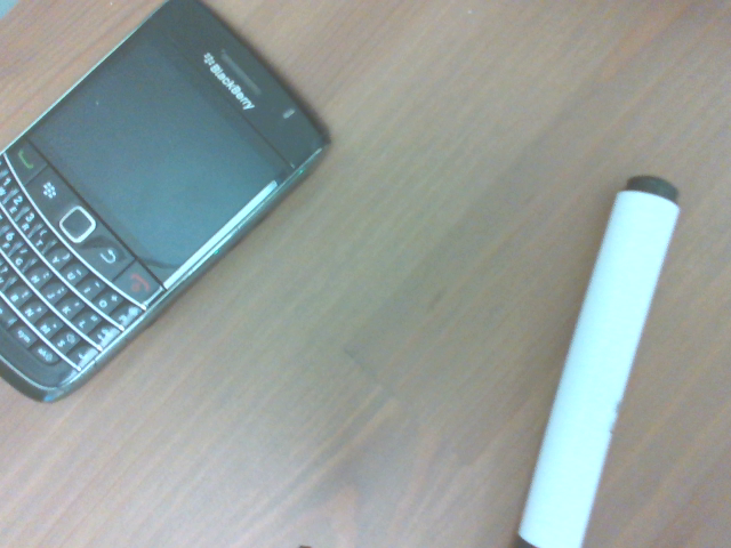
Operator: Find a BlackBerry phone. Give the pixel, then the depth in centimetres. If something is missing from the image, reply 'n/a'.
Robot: 171,144, 21 centimetres
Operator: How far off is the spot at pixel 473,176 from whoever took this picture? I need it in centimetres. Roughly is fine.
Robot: 22 centimetres
